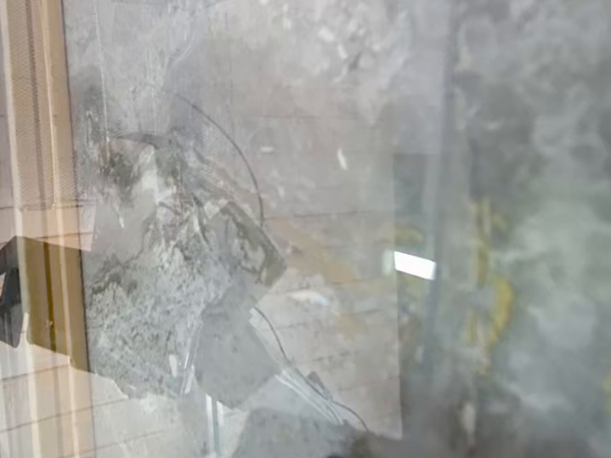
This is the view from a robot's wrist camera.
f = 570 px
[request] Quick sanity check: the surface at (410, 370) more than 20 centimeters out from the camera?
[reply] No.
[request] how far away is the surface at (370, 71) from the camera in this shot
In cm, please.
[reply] 8.3 centimeters.
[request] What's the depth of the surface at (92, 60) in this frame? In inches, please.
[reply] 7.0 inches.
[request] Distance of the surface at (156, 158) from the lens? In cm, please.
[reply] 14.6 centimeters.
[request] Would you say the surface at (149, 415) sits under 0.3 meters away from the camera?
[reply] Yes.
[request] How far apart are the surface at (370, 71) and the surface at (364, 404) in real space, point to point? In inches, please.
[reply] 1.9 inches.
